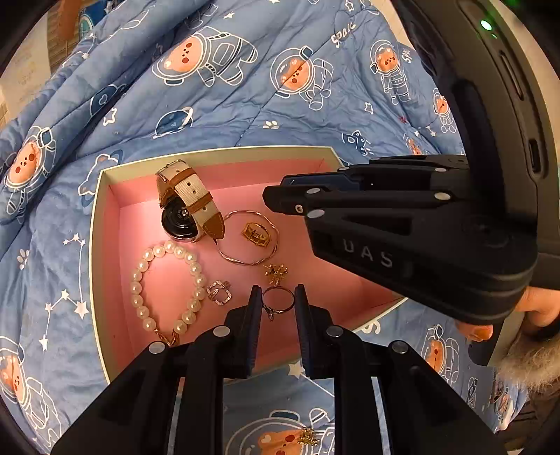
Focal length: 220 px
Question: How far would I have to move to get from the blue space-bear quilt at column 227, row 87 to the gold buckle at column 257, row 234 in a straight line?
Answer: Around 17.6cm, point to point.

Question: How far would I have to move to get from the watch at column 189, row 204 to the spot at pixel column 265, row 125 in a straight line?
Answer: Around 17.7cm, point to point.

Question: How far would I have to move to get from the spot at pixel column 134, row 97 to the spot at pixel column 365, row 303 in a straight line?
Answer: Around 30.7cm, point to point.

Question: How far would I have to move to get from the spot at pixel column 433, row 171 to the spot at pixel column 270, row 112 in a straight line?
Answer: Around 22.6cm, point to point.

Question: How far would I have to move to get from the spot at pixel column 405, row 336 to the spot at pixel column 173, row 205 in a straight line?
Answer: Around 24.6cm, point to point.

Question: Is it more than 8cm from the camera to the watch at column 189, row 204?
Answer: Yes.

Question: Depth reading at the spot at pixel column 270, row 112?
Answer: Roughly 24.4cm.

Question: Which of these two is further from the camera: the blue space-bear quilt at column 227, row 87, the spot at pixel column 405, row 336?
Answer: the blue space-bear quilt at column 227, row 87

